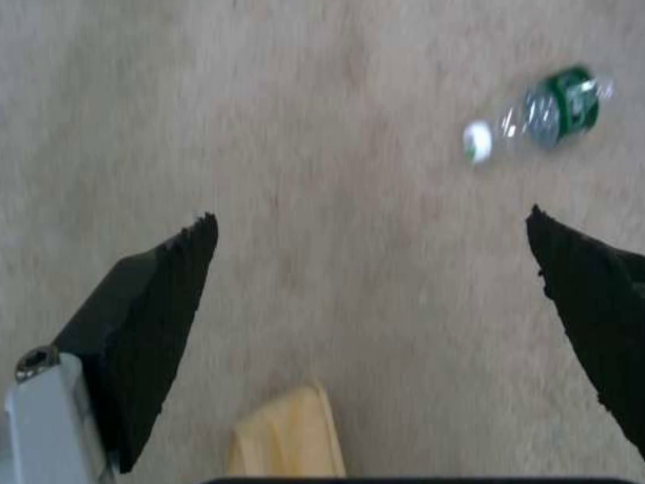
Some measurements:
(1) When you look at this picture and think about how far things are from the camera, which would you say is nearer, point 403,276 or point 311,41?
1. point 403,276 2. point 311,41
Solution: 1
(2) When you look at this picture and think about how far things are from the camera, which would you say is nearer, point 22,20 or point 405,247?
1. point 405,247 2. point 22,20
Solution: 1
(3) When you look at this picture and think about how far things are from the camera, which would you say is nearer, point 237,397 or point 237,194?
1. point 237,194 2. point 237,397
Solution: 2
(4) what is distance between the green-labelled bottle at 544,110 and point 405,247
1. 38.7 centimetres 2. 20.0 centimetres 3. 75.0 centimetres 4. 10.3 centimetres
Solution: 2
(5) I want to know how far the green-labelled bottle at 544,110 is from the camera.
1. 26.9 centimetres 2. 41.8 centimetres
Solution: 2
